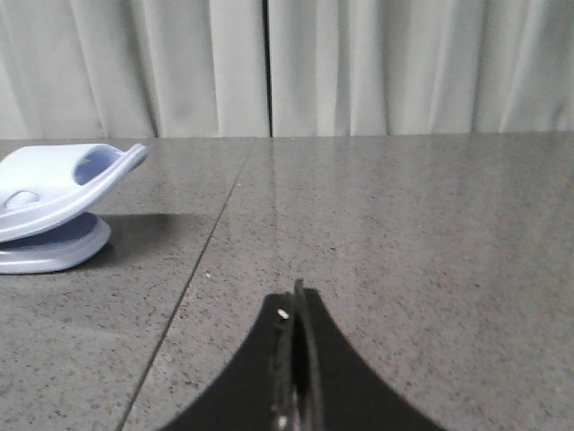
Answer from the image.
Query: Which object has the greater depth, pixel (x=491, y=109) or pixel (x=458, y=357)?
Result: pixel (x=491, y=109)
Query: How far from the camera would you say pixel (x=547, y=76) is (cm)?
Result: 67.3
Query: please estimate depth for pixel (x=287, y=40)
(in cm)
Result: 67.2
